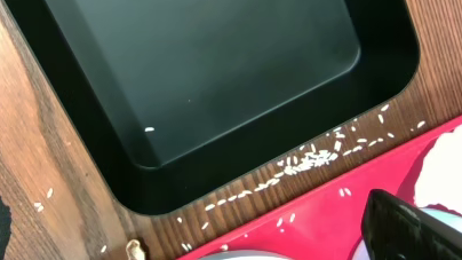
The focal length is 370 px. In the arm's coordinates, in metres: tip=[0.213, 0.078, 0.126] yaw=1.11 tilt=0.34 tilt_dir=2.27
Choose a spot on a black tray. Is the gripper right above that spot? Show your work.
Black tray: at (185, 7)
Going straight down, the gripper lands at: (152, 101)
Offset right in the picture ≈ 0.020 m
Offset up in the picture ≈ 0.057 m
Picture right, in the arm's axes = (cos(yaw), sin(yaw)) = (cos(1.11), sin(1.11)) = (0.445, 0.896)
Picture up, in the arm's axes = (-sin(yaw), cos(yaw)) = (-0.896, 0.445)
Move = offset right · picture right + offset up · picture up = 0.020 · (0.445, 0.896) + 0.057 · (-0.896, 0.445) = (-0.042, 0.043) m
Goal = tip + move = (0.213, 0.078) + (-0.042, 0.043) = (0.171, 0.121) m
Length of the move = √((-0.042)² + 0.043²) = 0.060 m
Lined up (within 0.02 m)? 0.060 ≥ 0.02, so no
